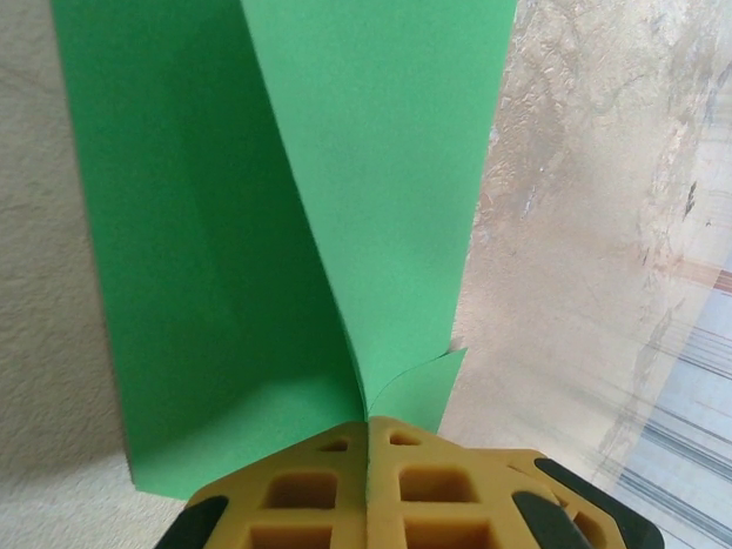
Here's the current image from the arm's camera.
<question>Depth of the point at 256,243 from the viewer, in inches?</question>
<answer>About 3.4 inches.</answer>
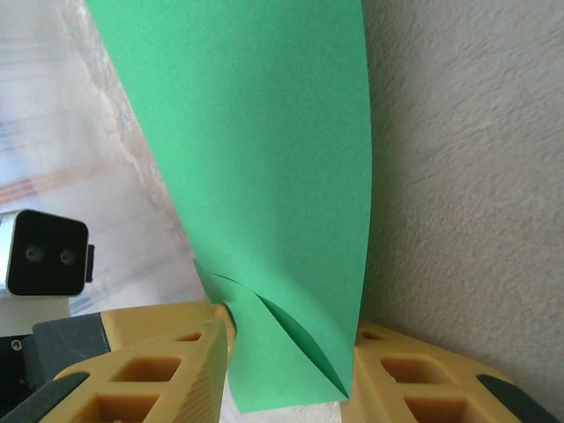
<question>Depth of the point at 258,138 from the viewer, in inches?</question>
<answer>About 3.5 inches.</answer>
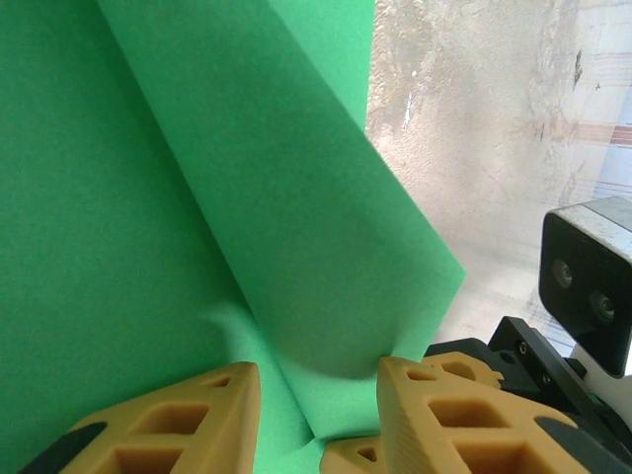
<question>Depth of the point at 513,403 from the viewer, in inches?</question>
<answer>About 2.7 inches.</answer>
